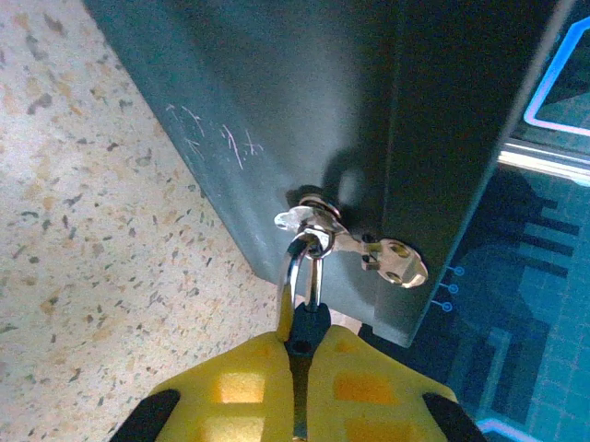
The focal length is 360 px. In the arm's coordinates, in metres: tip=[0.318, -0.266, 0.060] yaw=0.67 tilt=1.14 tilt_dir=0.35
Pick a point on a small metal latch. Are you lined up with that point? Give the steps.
Small metal latch: at (398, 262)
Where the gripper would land, going straight down: (157, 284)
Offset right in the picture ≈ 0.018 m
Offset up in the picture ≈ 0.025 m
Picture right, in the arm's axes = (cos(yaw), sin(yaw)) = (cos(0.67), sin(0.67)) = (0.784, 0.621)
Picture up, in the arm's axes = (-sin(yaw), cos(yaw)) = (-0.621, 0.784)
Move = offset right × picture right + offset up × picture up = 0.018 × (0.784, 0.621) + 0.025 × (-0.621, 0.784) = (-0.001, 0.031) m
Target = tip + move = (0.318, -0.266) + (-0.001, 0.031) = (0.317, -0.235) m
Length of the move = √((-0.001)² + 0.031²) = 0.031 m
Lined up (within 0.02 m)? 0.031 ≥ 0.02, so no
